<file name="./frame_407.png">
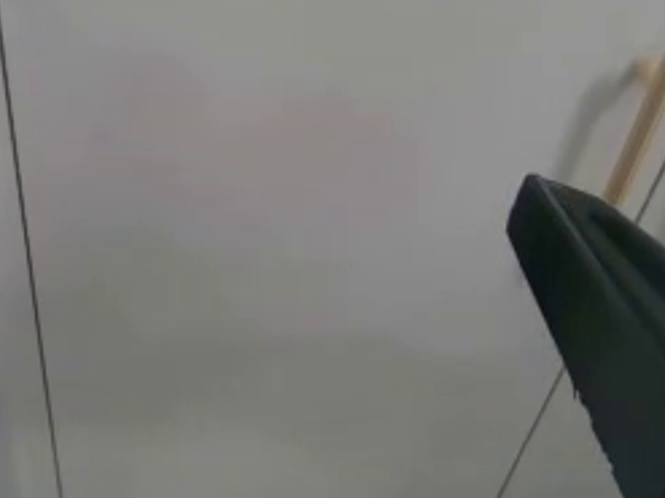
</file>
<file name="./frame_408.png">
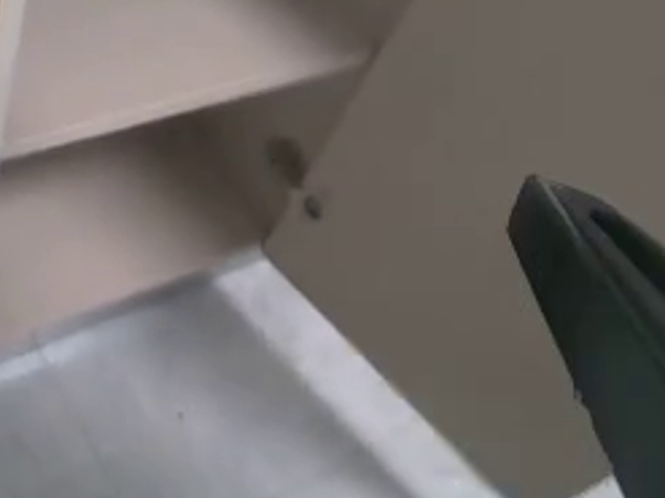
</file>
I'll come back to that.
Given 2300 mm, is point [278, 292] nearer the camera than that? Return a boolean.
true
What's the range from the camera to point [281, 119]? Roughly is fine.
approx. 942 mm
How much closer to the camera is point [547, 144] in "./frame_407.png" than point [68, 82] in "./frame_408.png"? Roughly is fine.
109 mm
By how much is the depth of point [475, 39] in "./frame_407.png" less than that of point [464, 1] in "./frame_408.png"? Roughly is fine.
255 mm
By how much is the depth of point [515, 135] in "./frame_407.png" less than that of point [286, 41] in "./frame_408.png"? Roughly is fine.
255 mm
